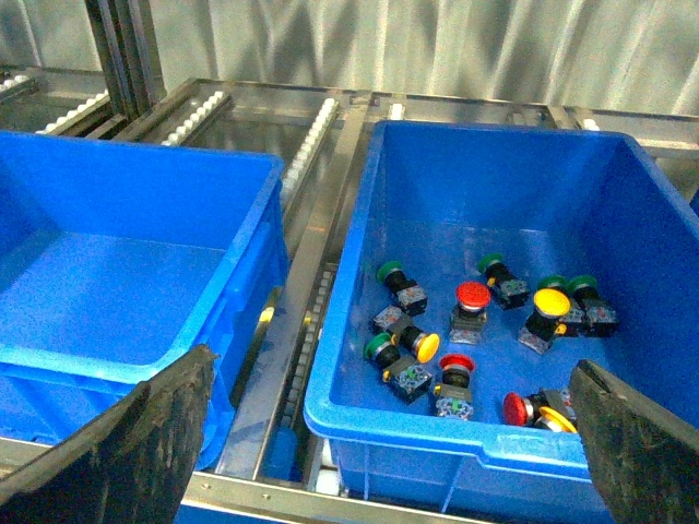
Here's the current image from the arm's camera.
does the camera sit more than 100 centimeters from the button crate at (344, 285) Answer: No.
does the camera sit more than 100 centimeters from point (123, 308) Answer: No.
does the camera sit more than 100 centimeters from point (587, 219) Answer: No.
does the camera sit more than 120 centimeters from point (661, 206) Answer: No.
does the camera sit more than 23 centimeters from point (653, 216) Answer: Yes.
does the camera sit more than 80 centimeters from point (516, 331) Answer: No.
